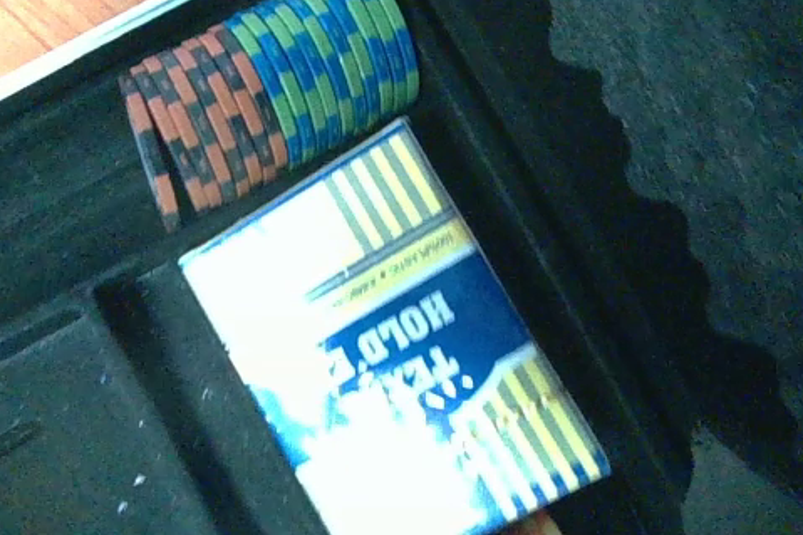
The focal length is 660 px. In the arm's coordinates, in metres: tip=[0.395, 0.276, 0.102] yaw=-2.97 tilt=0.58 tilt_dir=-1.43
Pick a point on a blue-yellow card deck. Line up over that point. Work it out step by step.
Blue-yellow card deck: pixel (419, 411)
Going straight down, the gripper lands at: (374, 404)
Gap right in the image ≈ 0.011 m
Gap up in the image ≈ -0.002 m
Image right, in the arm's axes = (cos(yaw), sin(yaw)) = (cos(-2.97), sin(-2.97)) = (-0.985, -0.171)
Image up, in the arm's axes = (-sin(yaw), cos(yaw)) = (0.171, -0.985)
Move = gap right × image right + gap up × image up = 0.011 × (-0.985, -0.171) + (-0.002) × (0.171, -0.985) = (-0.011, 0.000) m
Goal = tip + move = (0.395, 0.276) + (-0.011, 0.000) = (0.384, 0.276) m
Length of the move = √((-0.011)² + 0.000²) = 0.011 m
Lined up before the move (within 0.02 m)? 0.011 < 0.02, so yes
